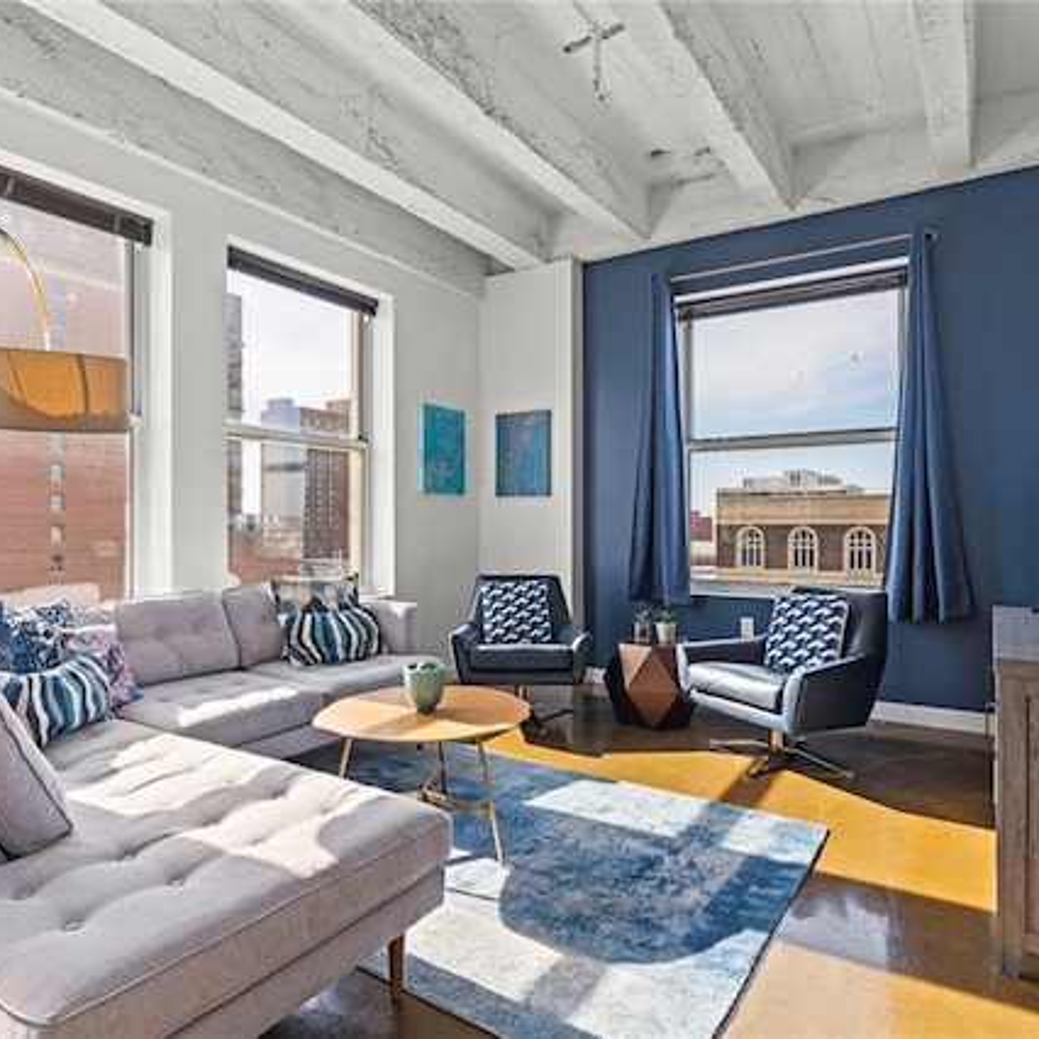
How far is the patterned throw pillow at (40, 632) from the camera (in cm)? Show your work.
Edges: (40, 605), (40, 670)
Actual span: about 21.8 cm
Span in the image = 670 - 605 = 65 px
Focal length: about 770 px
Depth = focal length * actual span / span in the image = 770 * 21.8 / 65 = 258.2 cm
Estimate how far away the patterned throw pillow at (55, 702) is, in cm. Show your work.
Edges: (16, 713), (105, 671)
Actual span: about 31.1 cm
Span in the image = sqrt((105 - 16)^2 + (713 - 671)^2) = 98 px
Depth = focal length * actual span / span in the image = 770 * 31.1 / 98 = 244.4 cm
